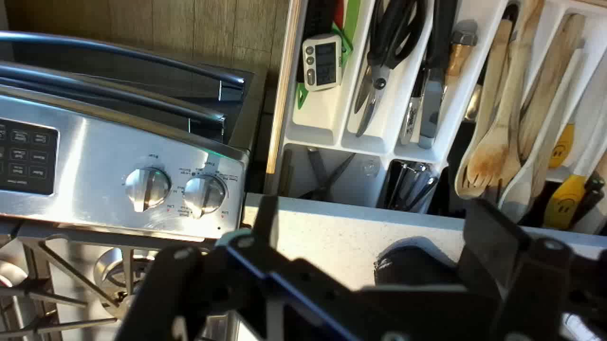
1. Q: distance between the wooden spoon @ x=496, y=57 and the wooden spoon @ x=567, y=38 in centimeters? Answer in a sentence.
The 3D distance between the wooden spoon @ x=496, y=57 and the wooden spoon @ x=567, y=38 comes to 12.2 cm.
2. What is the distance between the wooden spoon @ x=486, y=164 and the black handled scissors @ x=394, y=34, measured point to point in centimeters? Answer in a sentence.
The black handled scissors @ x=394, y=34 lie at a distance from the wooden spoon @ x=486, y=164 of about 25.7 cm.
